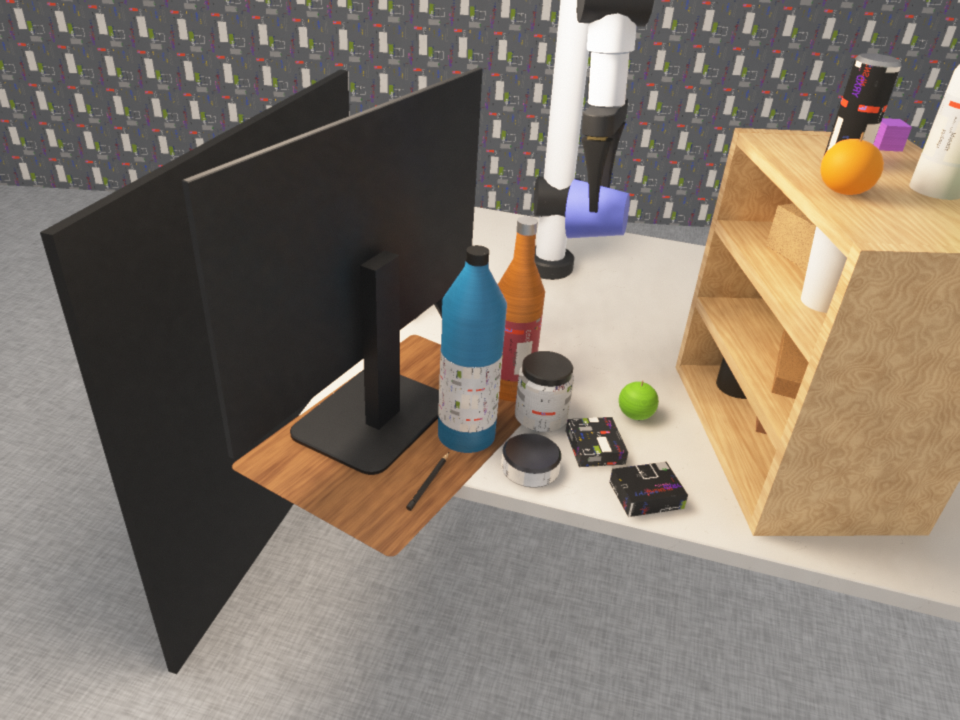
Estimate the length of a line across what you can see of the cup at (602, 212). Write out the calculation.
Physical size ≈ 8.7 cm
Endpoints: (566, 208), (627, 215)
Size in the image = √((627 - 566)² + (215 - 208)²) = 61 px
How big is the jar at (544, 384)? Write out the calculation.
Physical size ≈ 12.4 cm
Endpoints: (539, 431), (549, 351)
Size in the image = √((549 - 539)² + (431 - 351)²) = 81 px
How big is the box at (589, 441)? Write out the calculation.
Physical size ≈ 8.0 cm
Endpoints: (570, 443), (622, 440)
Size in the image = √((622 - 570)² + (443 - 440)²) = 52 px
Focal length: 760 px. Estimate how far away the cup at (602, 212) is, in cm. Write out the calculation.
Distance from the camera = focal length · physical size / size in the image = 760 · 8.7 / 61 = 108.4 cm
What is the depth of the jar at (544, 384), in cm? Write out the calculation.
Distance from the camera = focal length · physical size / size in the image = 760 · 12.4 / 81 = 116.3 cm
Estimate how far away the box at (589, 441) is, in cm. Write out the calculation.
Distance from the camera = focal length · physical size / size in the image = 760 · 8.0 / 52 = 116.9 cm
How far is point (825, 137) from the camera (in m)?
1.100
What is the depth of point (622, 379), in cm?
131.3
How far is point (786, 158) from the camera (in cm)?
101.4
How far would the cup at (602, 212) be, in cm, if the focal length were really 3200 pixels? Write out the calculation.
Distance from the camera = focal length · physical size / size in the image = 3200 · 8.7 / 61 = 456.4 cm
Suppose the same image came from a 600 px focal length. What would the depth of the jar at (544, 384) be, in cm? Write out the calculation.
Distance from the camera = focal length · physical size / size in the image = 600 · 12.4 / 81 = 91.9 cm
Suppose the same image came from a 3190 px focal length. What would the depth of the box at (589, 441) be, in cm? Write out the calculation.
Distance from the camera = focal length · physical size / size in the image = 3190 · 8.0 / 52 = 490.8 cm
